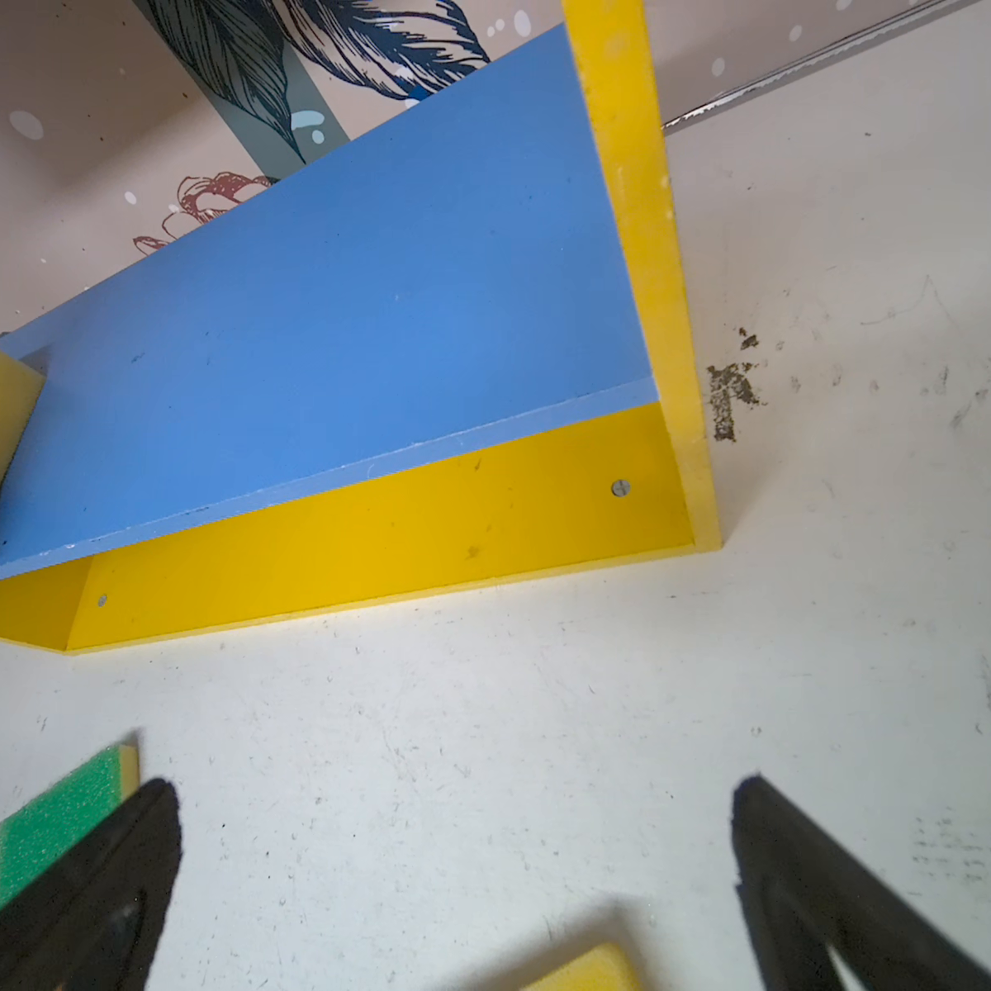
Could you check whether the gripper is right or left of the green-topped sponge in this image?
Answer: right
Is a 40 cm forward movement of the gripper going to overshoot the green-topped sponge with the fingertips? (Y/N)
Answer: Y
